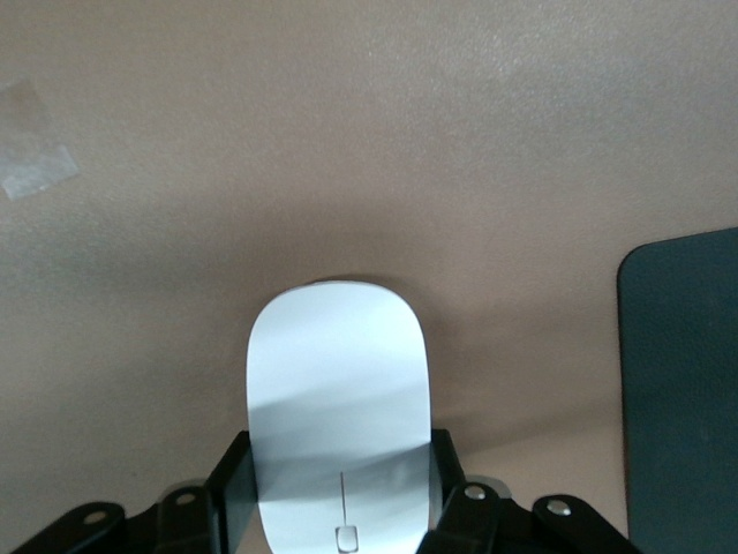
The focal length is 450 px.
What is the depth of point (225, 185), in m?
0.141
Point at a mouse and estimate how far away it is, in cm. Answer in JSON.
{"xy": [339, 391], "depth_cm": 13.8}
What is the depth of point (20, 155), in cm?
13.5
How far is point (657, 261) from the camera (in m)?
0.154
